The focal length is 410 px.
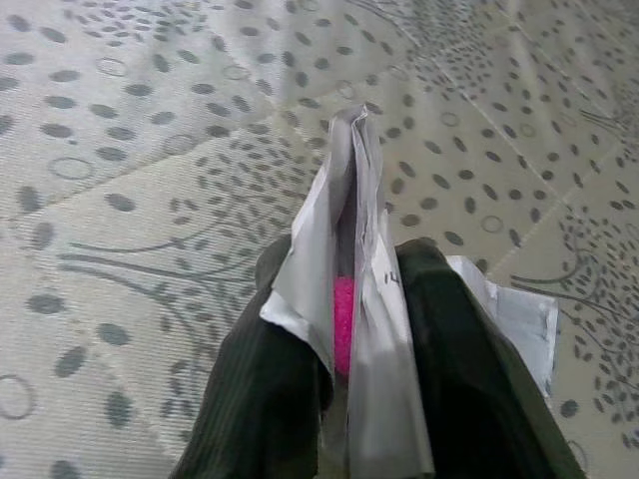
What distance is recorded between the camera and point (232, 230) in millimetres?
136

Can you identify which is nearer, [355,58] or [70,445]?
[70,445]

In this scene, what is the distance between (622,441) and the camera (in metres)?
0.15

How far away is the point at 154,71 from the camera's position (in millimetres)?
153

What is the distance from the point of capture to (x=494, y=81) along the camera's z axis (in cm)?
22.8

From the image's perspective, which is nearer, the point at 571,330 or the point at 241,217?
the point at 241,217

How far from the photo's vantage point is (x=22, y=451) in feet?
0.32

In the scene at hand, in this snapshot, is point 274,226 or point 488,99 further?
point 488,99

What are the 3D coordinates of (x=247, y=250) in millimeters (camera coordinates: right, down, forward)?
(-23, 5, 134)

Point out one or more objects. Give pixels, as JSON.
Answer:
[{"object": "crumpled silver foil wrapper", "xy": [354, 189]}]

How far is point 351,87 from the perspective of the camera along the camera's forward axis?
18.5 cm

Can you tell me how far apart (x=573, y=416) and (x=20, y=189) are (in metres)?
0.20

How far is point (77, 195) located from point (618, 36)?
0.39 meters

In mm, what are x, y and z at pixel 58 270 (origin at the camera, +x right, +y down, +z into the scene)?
(-73, 10, 114)

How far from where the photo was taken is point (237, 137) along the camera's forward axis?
0.501 feet

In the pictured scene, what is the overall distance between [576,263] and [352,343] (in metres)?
0.16

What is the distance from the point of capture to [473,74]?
0.733ft

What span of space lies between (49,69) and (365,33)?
5.56 inches
